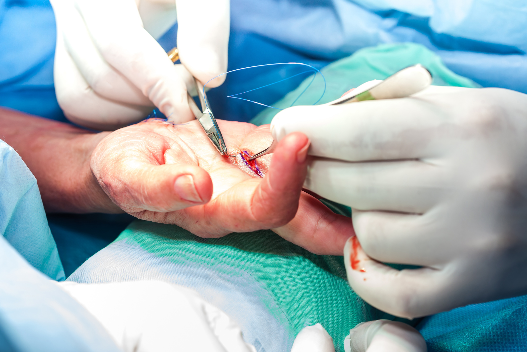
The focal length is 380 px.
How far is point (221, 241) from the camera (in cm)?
36.6
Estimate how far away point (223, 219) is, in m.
0.319
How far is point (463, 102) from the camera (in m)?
0.247
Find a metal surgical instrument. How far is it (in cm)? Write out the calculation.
Pixel: (381, 91)
Edges: (248, 159), (429, 72)
Size in the image = sqrt((429 - 248)^2 + (159 - 72)^2) = 201 px
Physical size ≈ 13.0 cm
Distance = focal length * physical size / size in the image = 380 * 13.0 / 201 = 24.6 cm
